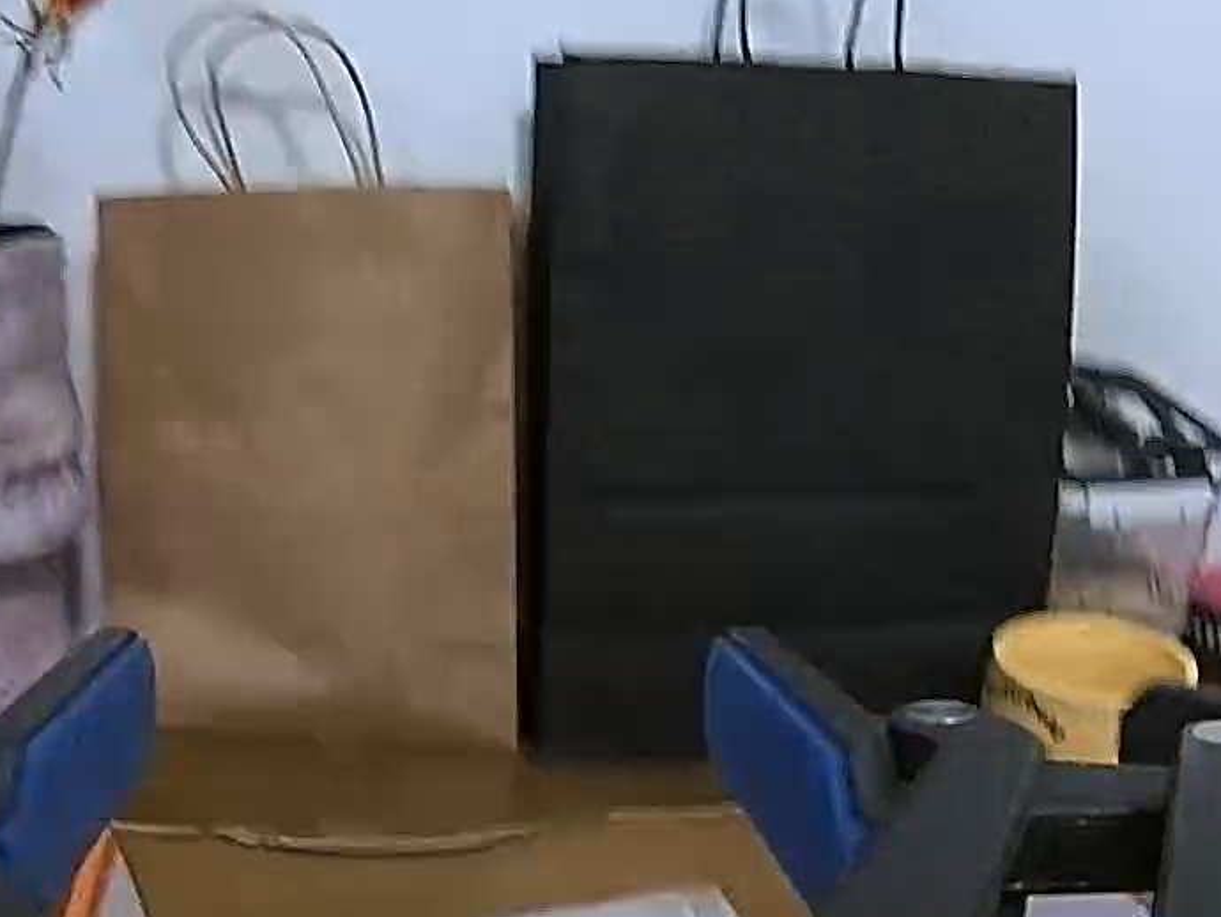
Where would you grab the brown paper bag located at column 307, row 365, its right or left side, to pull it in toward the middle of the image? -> right
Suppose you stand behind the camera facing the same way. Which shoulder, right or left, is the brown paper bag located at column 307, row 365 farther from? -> right
